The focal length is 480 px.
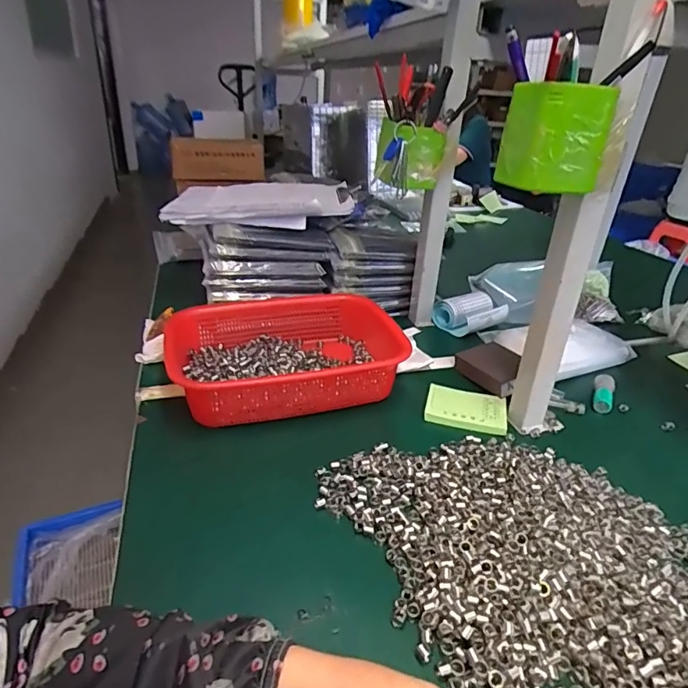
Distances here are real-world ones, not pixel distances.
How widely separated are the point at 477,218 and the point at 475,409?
1237mm

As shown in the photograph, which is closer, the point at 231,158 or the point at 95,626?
the point at 95,626

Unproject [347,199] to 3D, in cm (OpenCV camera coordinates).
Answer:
(0.6, -24.5, 81.6)

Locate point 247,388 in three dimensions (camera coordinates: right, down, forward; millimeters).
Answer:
(-102, 47, 511)

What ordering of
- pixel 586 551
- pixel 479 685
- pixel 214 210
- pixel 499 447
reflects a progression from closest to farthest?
pixel 479 685, pixel 586 551, pixel 499 447, pixel 214 210

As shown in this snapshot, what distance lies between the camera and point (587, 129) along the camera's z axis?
1.293ft

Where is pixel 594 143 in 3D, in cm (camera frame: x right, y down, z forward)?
(20.9, -16.7, 40.2)

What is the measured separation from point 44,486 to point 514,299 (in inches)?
77.89

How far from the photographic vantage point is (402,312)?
0.859 metres

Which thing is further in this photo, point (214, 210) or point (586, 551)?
point (214, 210)

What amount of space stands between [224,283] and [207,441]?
25.9 cm

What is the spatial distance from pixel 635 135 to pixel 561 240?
0.485 m

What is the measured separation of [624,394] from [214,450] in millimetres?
553

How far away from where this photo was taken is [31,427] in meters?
2.015

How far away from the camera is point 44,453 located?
6.499 ft

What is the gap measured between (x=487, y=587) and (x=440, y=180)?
0.543 meters

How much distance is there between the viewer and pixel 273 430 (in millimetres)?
627

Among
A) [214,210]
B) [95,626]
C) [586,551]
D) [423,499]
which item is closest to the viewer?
[95,626]

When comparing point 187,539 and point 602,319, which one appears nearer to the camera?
point 187,539

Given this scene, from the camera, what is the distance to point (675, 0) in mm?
382

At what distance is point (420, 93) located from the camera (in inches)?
25.55

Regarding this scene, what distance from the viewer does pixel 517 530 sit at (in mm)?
417

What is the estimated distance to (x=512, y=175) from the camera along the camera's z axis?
0.434 m
